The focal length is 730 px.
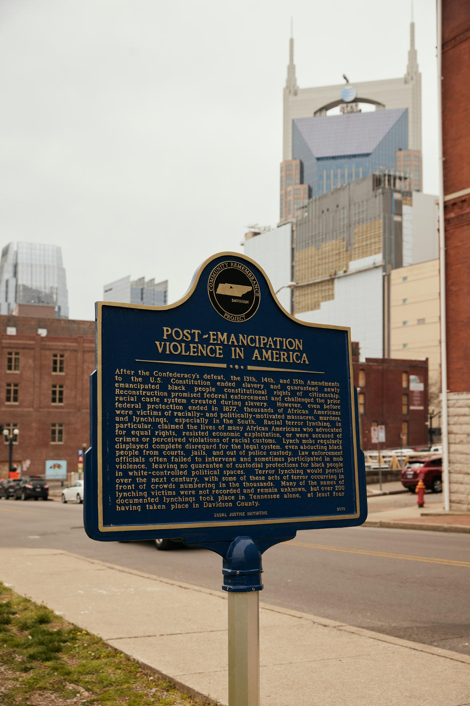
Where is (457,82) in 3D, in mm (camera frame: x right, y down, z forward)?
(7777, -9468, 25375)

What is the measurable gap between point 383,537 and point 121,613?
11.0 metres

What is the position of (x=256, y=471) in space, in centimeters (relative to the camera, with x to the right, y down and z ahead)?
(15, 85, 523)

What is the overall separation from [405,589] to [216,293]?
7.53 metres

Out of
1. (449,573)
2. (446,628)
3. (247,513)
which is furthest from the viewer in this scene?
(449,573)

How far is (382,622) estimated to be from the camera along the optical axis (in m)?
8.98

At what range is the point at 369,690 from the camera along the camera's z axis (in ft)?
20.2

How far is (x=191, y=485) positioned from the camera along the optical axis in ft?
16.2

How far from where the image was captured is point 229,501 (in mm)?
5070

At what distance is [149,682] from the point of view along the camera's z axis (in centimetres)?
634

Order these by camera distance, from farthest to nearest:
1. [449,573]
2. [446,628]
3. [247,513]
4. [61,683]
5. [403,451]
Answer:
[403,451]
[449,573]
[446,628]
[61,683]
[247,513]

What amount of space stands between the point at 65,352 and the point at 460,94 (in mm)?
57491

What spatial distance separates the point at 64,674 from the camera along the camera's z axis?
6508mm

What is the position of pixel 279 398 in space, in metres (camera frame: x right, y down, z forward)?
(0.34, 0.34, 5.49)

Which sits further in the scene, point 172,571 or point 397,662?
point 172,571

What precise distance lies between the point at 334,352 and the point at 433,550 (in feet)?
36.1

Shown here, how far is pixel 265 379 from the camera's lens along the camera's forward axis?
5.45 meters

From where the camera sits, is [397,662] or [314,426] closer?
[314,426]

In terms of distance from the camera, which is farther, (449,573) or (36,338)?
(36,338)

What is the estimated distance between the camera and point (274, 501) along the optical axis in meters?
5.27

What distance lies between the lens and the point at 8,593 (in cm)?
1023

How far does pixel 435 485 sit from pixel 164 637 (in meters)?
28.9

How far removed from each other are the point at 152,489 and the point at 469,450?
20894mm
